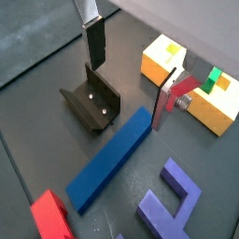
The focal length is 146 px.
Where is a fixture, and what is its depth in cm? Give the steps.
Position in the image: (94, 104)
Edge pixels: (79, 87), (112, 120)
Span in the image = sqrt((112 - 79)^2 + (120 - 87)^2) = 47 px
Actual span: about 11.7 cm
Distance from the camera = focal length * actual span / span in the image = 146 * 11.7 / 47 = 36.3 cm
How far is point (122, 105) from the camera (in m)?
0.369
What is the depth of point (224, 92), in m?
0.316
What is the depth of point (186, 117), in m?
0.354
